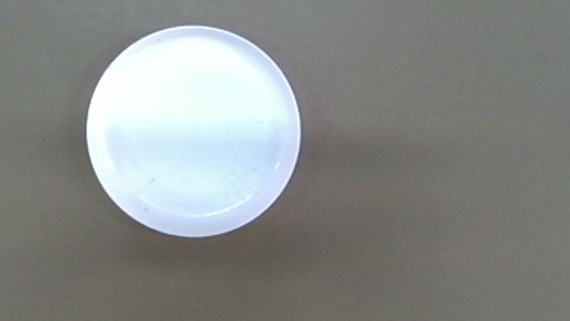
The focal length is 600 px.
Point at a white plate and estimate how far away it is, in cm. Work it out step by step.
Position in the image: (193, 131)
Edges: (87, 131), (298, 131)
Size in the image = 298 - 87 = 211 px
True size ~ 18.4 cm
Depth = focal length * true size / size in the image = 600 * 18.4 / 211 = 52.3 cm
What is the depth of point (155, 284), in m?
0.56
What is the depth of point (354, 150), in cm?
53.5
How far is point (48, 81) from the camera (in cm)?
52.7
